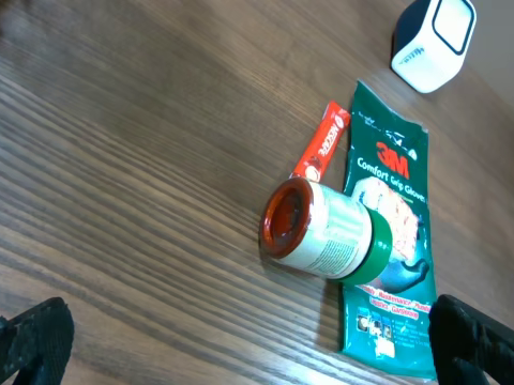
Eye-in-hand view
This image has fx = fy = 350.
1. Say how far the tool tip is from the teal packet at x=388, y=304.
The gap is 10.5 inches.
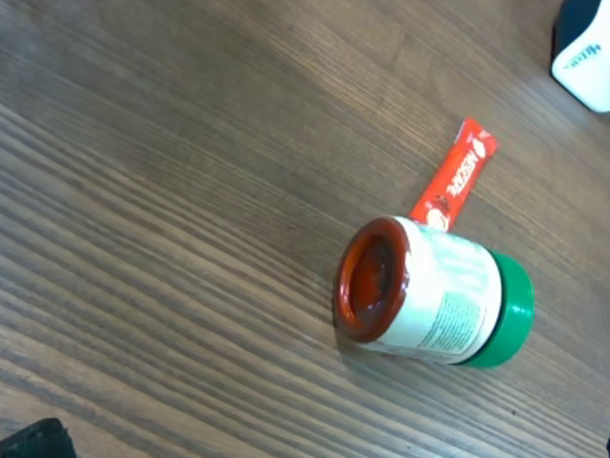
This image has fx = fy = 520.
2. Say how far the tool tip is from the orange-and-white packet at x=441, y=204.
The gap is 10.1 inches.
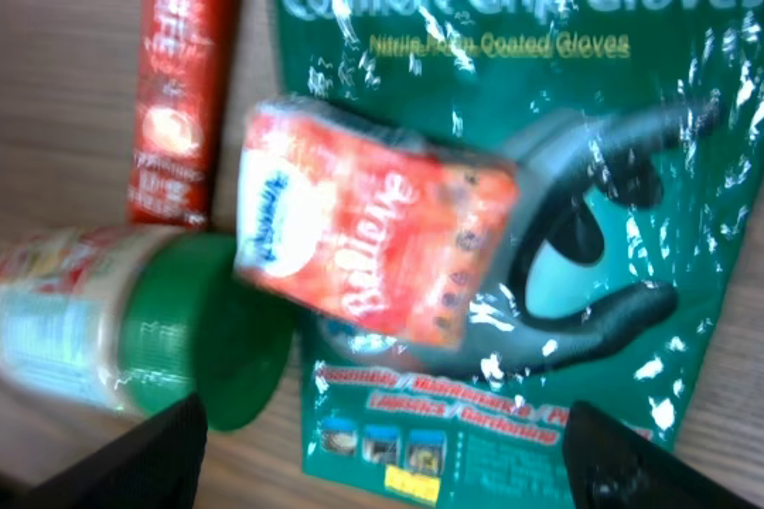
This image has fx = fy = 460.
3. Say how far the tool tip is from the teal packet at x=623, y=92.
The gap is 3.8 inches.
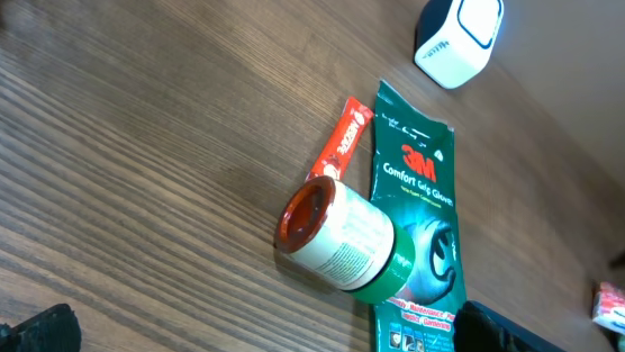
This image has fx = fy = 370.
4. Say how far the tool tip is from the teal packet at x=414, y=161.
The gap is 13.4 inches.
